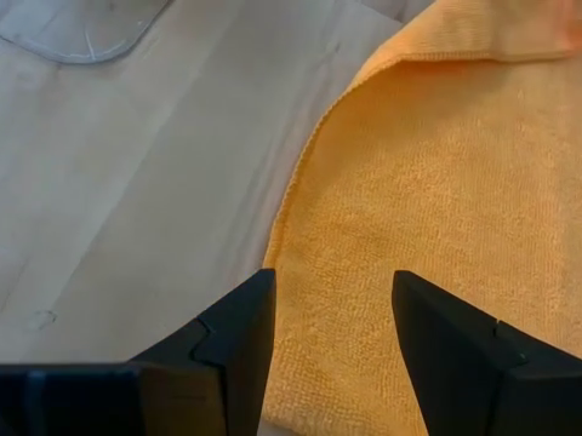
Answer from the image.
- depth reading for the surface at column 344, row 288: 17 centimetres
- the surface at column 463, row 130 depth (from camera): 22 centimetres
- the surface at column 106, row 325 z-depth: 15 centimetres
